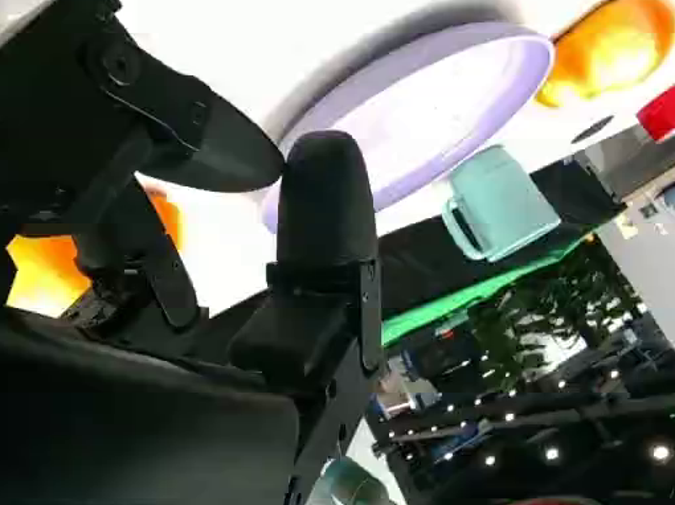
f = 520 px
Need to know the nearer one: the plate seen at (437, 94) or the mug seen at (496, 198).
The plate sits closer.

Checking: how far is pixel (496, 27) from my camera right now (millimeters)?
About 247 millimeters.

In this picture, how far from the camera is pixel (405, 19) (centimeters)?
The depth is 24.1 centimeters.

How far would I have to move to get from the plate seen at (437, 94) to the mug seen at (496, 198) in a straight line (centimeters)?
About 20.4 centimeters, straight-line.

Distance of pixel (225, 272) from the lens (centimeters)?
It's about 45.9 centimeters away.

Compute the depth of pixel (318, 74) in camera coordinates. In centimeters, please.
It's roughly 24.3 centimeters from the lens.

